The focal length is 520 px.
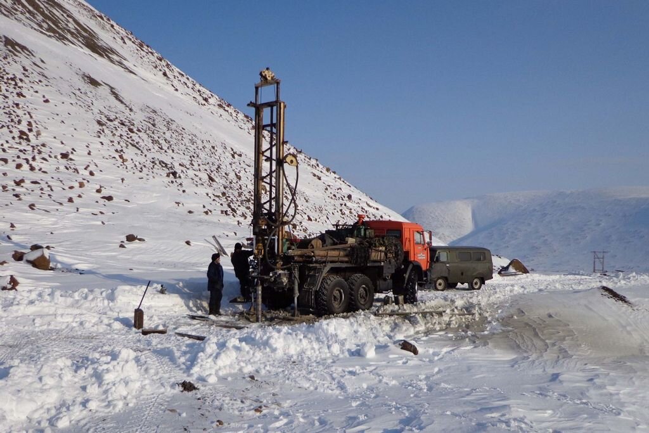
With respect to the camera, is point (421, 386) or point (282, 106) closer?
point (421, 386)

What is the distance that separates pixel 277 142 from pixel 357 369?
623 cm

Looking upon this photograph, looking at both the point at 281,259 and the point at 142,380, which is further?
the point at 281,259

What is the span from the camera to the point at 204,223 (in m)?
26.6

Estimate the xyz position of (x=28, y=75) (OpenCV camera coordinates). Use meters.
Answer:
(-19.30, -9.20, 33.62)

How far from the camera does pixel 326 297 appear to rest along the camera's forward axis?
479 inches

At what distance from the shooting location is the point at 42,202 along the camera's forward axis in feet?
74.1

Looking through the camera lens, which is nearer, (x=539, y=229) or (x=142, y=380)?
(x=142, y=380)

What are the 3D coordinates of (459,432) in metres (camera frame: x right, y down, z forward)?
(1.41, 2.25, 5.39)

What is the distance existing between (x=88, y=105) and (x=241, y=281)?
2796cm

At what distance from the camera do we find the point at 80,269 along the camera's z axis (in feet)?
51.0

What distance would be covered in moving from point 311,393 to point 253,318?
500 centimetres

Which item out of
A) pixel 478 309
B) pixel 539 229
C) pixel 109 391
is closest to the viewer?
pixel 109 391

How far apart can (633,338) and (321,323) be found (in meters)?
6.80

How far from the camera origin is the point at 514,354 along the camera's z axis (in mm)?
9383

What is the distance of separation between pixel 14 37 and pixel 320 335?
1533 inches

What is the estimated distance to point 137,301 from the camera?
37.6 ft

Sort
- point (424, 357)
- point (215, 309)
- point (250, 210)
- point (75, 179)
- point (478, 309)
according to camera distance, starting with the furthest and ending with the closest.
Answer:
point (250, 210) → point (75, 179) → point (478, 309) → point (215, 309) → point (424, 357)

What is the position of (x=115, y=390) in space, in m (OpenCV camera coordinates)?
(-2.53, 2.11, 6.25)

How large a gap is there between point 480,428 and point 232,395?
305cm

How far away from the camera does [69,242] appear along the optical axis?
63.6ft

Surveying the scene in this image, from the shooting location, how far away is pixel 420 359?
8695 mm

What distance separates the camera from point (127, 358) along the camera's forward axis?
717 cm
